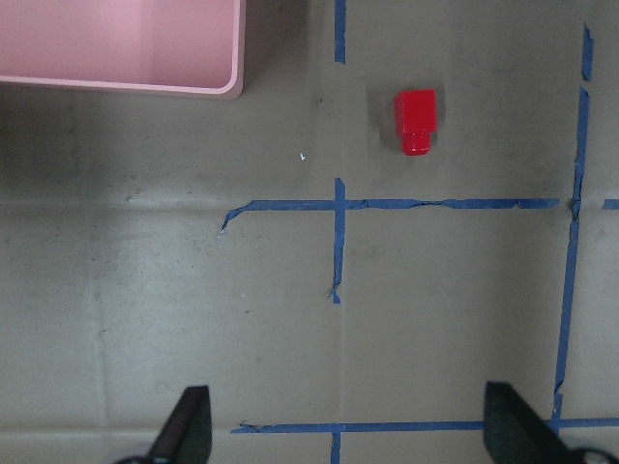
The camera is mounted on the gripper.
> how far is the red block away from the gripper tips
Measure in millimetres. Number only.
304
